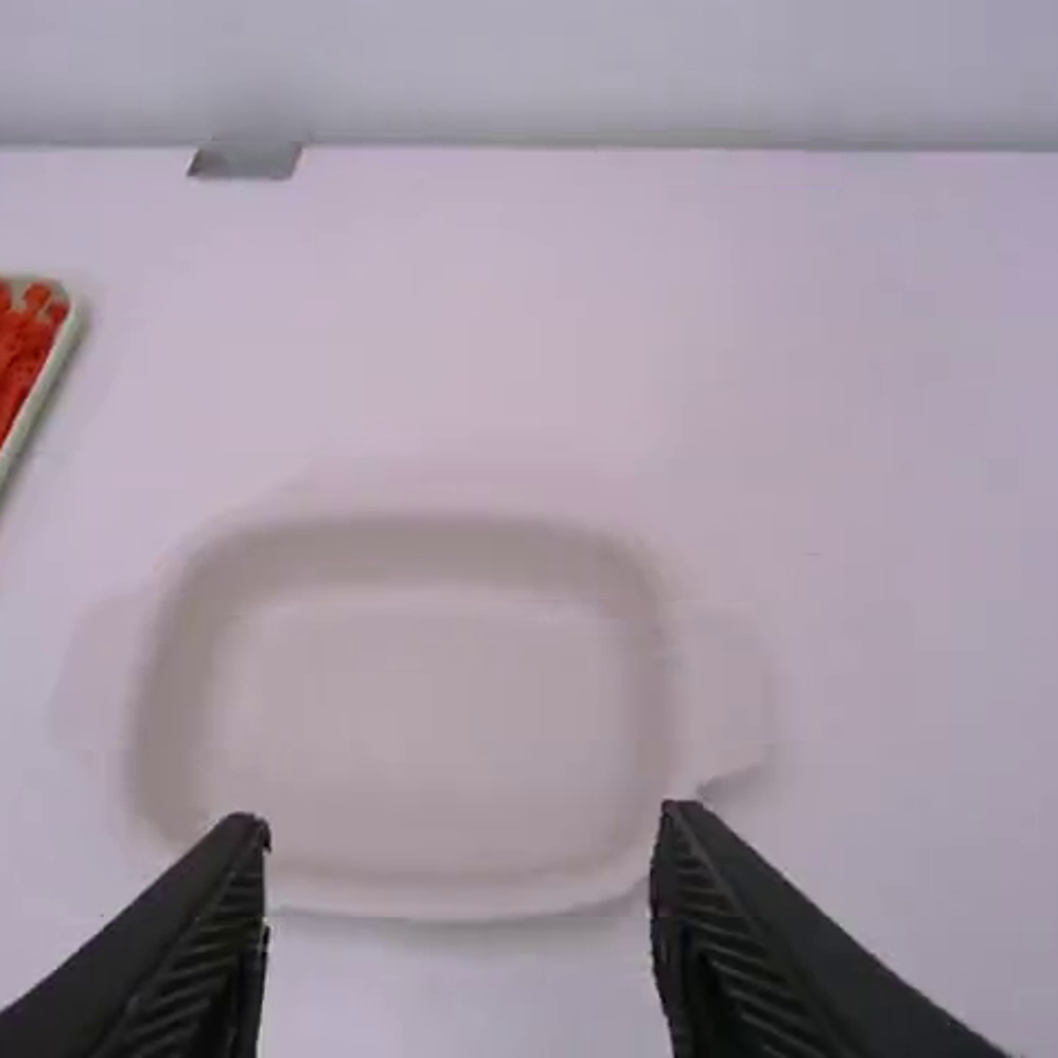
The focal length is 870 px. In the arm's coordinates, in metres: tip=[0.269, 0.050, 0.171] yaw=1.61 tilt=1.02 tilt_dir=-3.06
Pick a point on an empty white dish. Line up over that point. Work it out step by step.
Empty white dish: pixel (424, 706)
Where the gripper would land: (521, 1000)
Offset right in the picture ≈ -0.032 m
Offset up in the picture ≈ 0.099 m
Picture right, in the arm's axes = (cos(yaw), sin(yaw)) = (cos(1.61), sin(1.61)) = (-0.039, 0.999)
Picture up, in the arm's axes = (-sin(yaw), cos(yaw)) = (-0.999, -0.039)
Move = offset right × picture right + offset up × picture up = -0.032 × (-0.039, 0.999) + 0.099 × (-0.999, -0.039) = (-0.098, -0.036) m
Target = tip + move = (0.269, 0.050) + (-0.098, -0.036) = (0.171, 0.014) m
Distance to move = √((-0.098)² + (-0.036)²) = 0.104 m
Lined up before moving (within 0.02 m)? 0.104 ≥ 0.02, so no
